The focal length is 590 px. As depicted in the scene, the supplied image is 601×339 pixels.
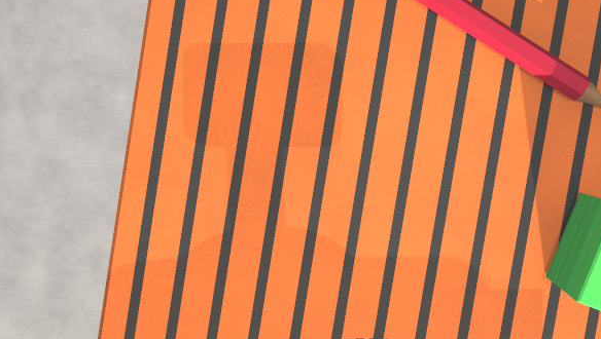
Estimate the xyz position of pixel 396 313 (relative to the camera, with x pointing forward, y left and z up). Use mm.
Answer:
(207, -34, -51)

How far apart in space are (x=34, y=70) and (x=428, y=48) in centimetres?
107.8

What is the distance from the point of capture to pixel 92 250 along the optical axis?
44.82 inches

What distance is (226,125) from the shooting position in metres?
0.210

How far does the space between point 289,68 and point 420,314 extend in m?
0.097

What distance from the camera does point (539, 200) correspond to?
7.85 inches

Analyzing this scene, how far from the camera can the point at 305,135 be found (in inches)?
8.15

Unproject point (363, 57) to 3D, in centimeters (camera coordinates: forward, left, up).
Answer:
(20.3, -2.2, 3.9)

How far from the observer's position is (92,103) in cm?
112.1

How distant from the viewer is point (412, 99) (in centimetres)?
20.2

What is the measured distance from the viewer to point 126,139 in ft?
3.669

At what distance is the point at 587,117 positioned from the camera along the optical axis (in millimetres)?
196

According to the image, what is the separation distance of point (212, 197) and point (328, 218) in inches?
1.63

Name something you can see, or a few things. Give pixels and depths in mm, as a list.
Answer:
- pencil [445,2]: 190 mm

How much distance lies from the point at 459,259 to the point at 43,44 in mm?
1090
